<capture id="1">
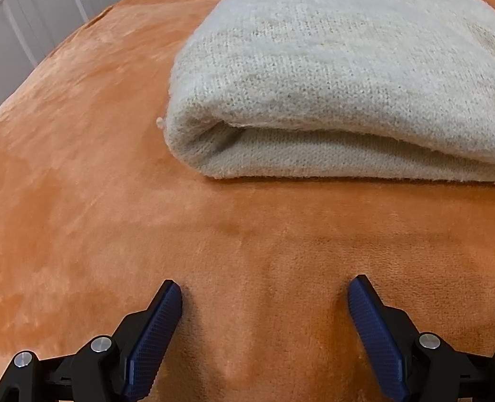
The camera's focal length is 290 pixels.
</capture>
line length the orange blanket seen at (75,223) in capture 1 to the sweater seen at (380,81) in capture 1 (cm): 17.3
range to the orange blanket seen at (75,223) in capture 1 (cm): 15.4
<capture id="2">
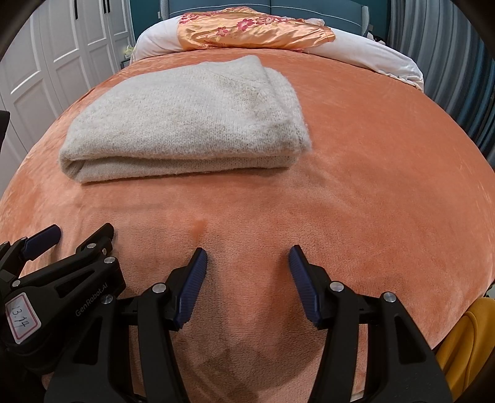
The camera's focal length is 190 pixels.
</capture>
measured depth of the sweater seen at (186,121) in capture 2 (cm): 12.9
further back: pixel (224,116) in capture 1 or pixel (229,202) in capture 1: pixel (229,202) in capture 1
